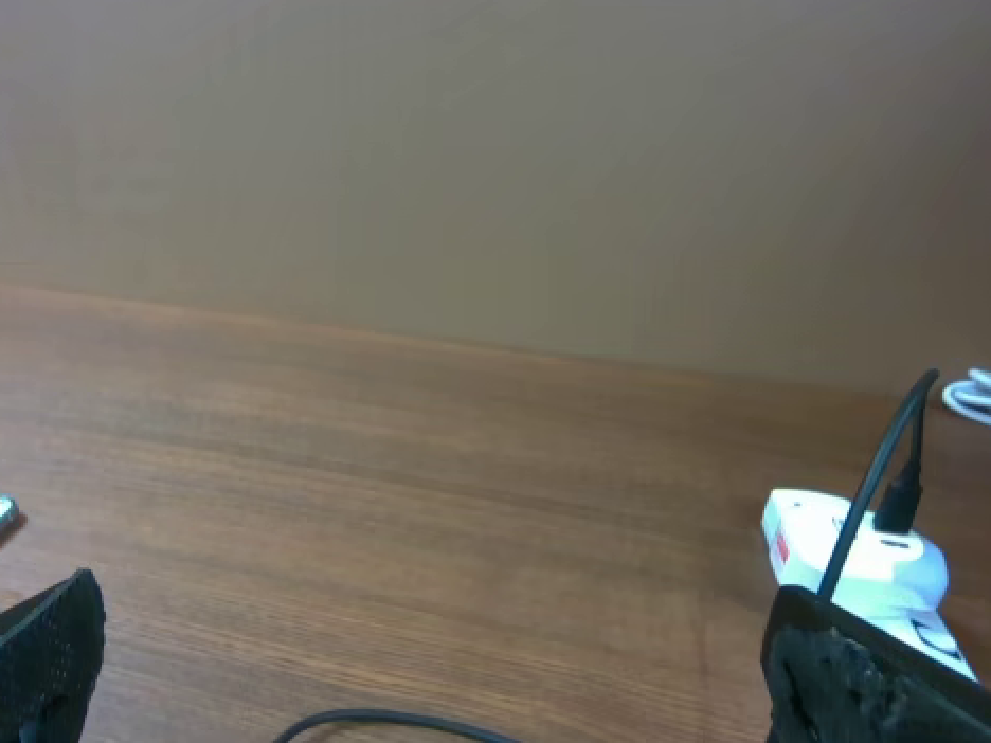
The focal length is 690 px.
the white adapter located at (x=896, y=576) offset from the fingertips along pointing direction (mm) = 170
the white adapter located at (x=896, y=576) L-R distance from jaws (mm) = right 207
